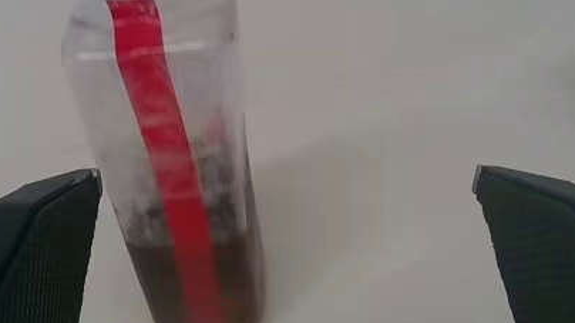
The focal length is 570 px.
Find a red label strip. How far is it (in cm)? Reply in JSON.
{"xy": [137, 22], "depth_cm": 13.8}
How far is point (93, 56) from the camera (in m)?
0.14
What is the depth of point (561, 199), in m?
0.08
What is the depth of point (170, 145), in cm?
15.8
